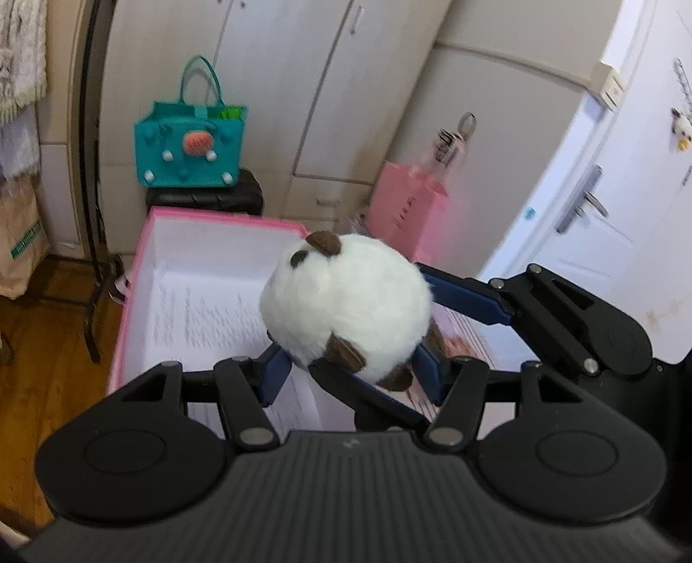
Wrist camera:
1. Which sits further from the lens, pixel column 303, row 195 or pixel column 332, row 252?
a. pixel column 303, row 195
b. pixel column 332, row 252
a
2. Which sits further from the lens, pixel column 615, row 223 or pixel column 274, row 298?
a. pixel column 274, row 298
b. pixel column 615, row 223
b
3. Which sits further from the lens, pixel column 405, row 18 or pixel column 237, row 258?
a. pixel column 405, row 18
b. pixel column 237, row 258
a
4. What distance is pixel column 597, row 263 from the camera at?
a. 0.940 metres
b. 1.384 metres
a
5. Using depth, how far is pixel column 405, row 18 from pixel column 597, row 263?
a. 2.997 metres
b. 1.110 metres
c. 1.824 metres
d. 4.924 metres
b
